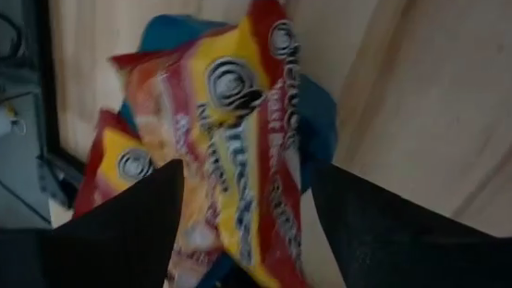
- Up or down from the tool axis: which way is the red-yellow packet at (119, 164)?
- Down
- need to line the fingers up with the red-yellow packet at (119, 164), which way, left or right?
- Left
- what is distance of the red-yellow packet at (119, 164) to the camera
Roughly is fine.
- 182 mm
